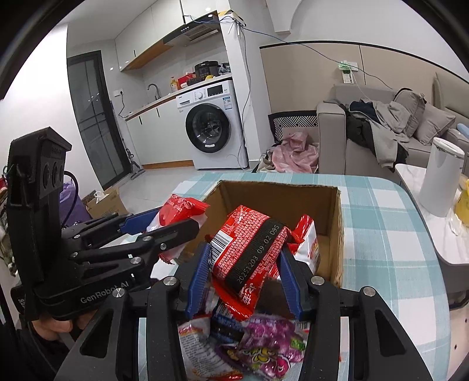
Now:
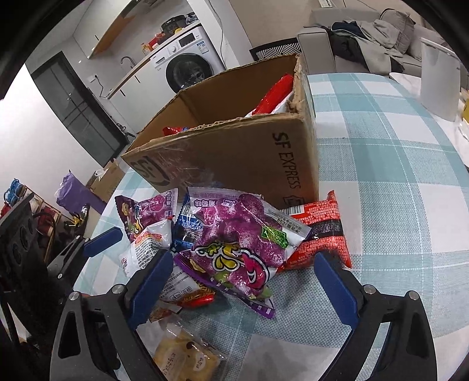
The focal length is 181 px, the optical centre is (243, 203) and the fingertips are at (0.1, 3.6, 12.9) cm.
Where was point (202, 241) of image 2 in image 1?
[250, 346]
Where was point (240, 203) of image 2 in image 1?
[280, 325]
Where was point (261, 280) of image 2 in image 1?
[285, 369]
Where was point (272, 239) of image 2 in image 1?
[296, 347]
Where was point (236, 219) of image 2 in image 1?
[278, 336]
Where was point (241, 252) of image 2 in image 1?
[275, 354]
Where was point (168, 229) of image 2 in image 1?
[208, 325]
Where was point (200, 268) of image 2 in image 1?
[234, 356]
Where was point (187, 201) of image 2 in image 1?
[221, 302]
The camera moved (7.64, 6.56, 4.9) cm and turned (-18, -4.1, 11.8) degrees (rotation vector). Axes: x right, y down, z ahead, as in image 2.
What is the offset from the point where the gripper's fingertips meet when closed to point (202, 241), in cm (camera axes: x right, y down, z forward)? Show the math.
In image 1: (250, 346)
Lens distortion: too large to triangulate
Depth ≈ 13.6 cm
Right of the camera = (x - centre x) × depth / focal length = (202 - 243) × 13.6 / 181 = -3.1 cm
Down from the camera = (y - centre y) × depth / focal length = (241 - 203) × 13.6 / 181 = 2.9 cm
Offset = (right, down, depth) - fingertips = (-3.1, 2.9, 13.6) - (0.1, 3.6, 12.9) = (-3.2, -0.7, 0.7) cm
If I closed now, would that point be between the fingertips? maybe
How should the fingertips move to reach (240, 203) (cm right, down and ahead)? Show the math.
In image 1: (280, 325)
Lens distortion: too large to triangulate
Depth ≈ 14.1 cm
Right of the camera = (x - centre x) × depth / focal length = (240 - 243) × 14.1 / 181 = -0.2 cm
Down from the camera = (y - centre y) × depth / focal length = (203 - 203) × 14.1 / 181 = 0.0 cm
Offset = (right, down, depth) - fingertips = (-0.2, 0.0, 14.1) - (0.1, 3.6, 12.9) = (-0.3, -3.6, 1.2) cm
If I closed now, would that point be between the fingertips? no
